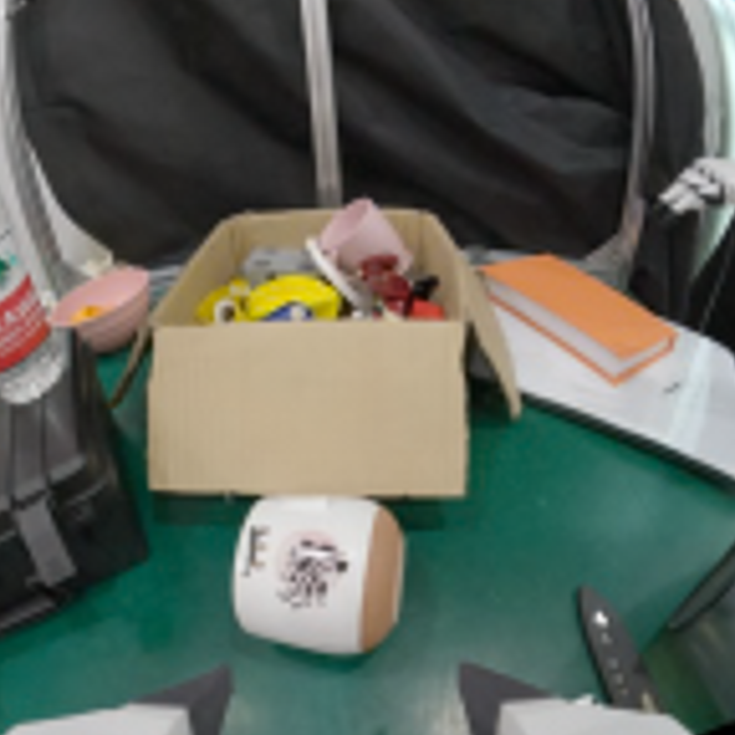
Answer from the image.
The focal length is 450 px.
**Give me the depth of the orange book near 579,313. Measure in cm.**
48.5 centimeters

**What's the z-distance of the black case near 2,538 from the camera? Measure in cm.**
19.4 centimeters

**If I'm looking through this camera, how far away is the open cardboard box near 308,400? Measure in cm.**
31.1 centimeters

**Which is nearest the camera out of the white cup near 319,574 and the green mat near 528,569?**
the white cup

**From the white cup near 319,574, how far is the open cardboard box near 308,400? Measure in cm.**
13.6 centimeters

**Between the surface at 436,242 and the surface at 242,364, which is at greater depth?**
the surface at 436,242

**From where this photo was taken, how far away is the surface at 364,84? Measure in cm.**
50.7 centimeters

